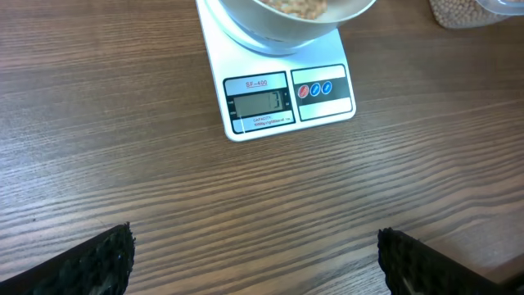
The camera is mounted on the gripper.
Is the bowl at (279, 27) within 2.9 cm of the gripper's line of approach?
No.
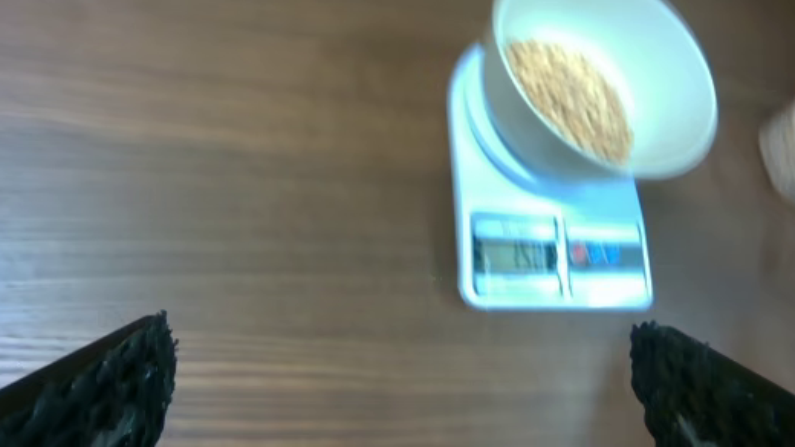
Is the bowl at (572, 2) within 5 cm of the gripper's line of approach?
No.
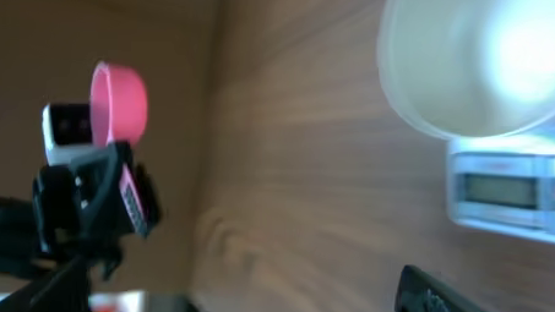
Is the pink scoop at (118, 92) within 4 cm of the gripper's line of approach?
No.
